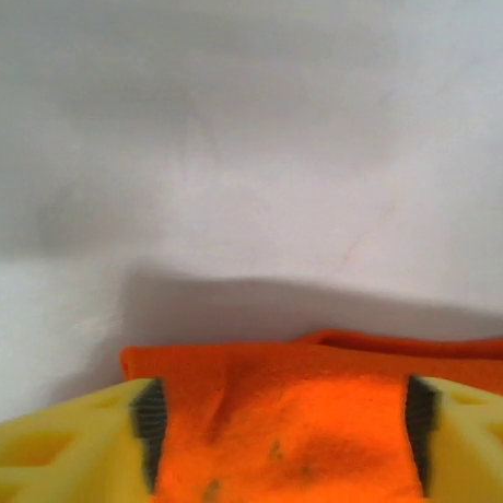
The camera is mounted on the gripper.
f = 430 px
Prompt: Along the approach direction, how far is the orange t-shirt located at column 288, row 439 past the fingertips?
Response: 1.7 centimeters.

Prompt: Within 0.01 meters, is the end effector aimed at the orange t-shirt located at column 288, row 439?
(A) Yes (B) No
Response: (B)

